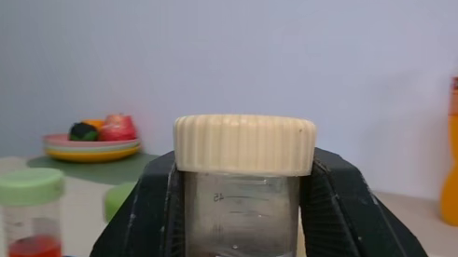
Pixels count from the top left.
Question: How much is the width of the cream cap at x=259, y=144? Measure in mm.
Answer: Just about 12 millimeters.

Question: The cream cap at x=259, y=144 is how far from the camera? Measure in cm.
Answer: It's roughly 7.4 centimeters from the lens.

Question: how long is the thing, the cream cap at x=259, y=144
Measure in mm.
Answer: About 31 millimeters, I think.

